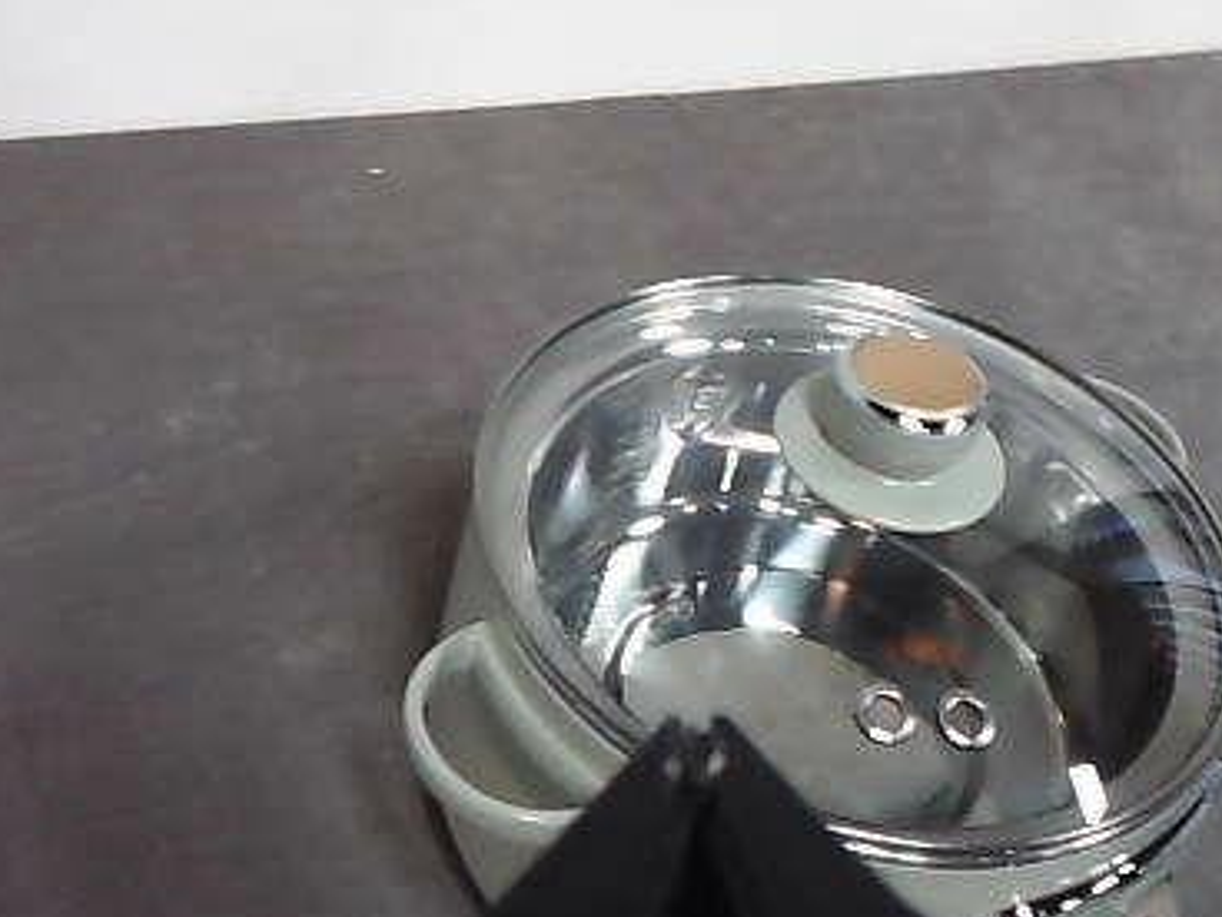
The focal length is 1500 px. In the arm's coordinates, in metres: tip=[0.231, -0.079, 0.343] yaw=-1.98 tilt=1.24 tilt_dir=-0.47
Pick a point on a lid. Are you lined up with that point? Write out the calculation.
Lid: at (705, 553)
Spot straight below the gripper: below the picture
Error right in the picture: about 0.050 m
Error up in the picture: about 0.320 m
Picture right, in the arm's axes = (cos(yaw), sin(yaw)) = (cos(-1.98), sin(-1.98)) = (-0.398, -0.917)
Picture up, in the arm's axes = (-sin(yaw), cos(yaw)) = (0.917, -0.398)
Move = error right * picture right + error up * picture up = 0.050 * (-0.398, -0.917) + 0.320 * (0.917, -0.398) = (0.274, -0.173) m
Target = tip + move = (0.231, -0.079) + (0.274, -0.173) = (0.505, -0.252) m
Distance to move = sqrt(0.274^2 + (-0.173)^2) = 0.324 m
Lined up (within 0.02 m)? 0.324 >= 0.02, so no
